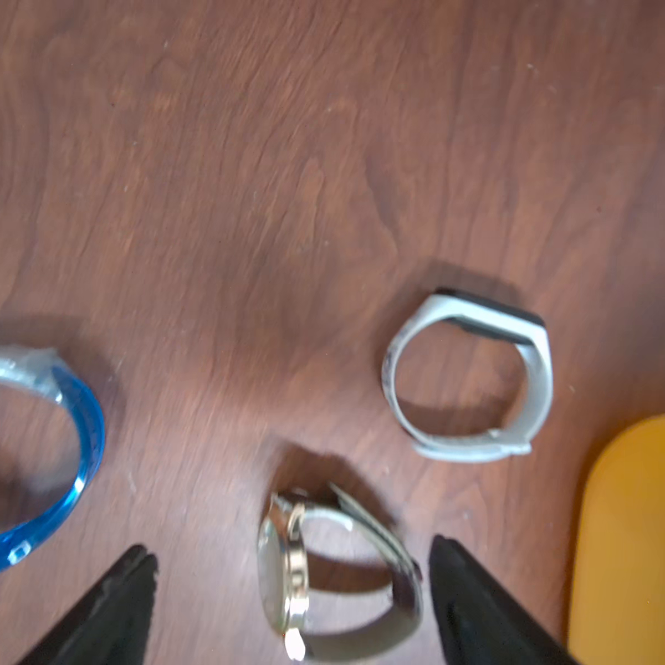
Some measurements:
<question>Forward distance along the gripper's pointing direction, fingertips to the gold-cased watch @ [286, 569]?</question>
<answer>1.9 centimeters</answer>
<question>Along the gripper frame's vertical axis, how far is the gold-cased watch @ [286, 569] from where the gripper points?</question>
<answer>3.8 centimeters down</answer>
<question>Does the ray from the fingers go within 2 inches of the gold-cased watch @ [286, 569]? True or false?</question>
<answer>true</answer>
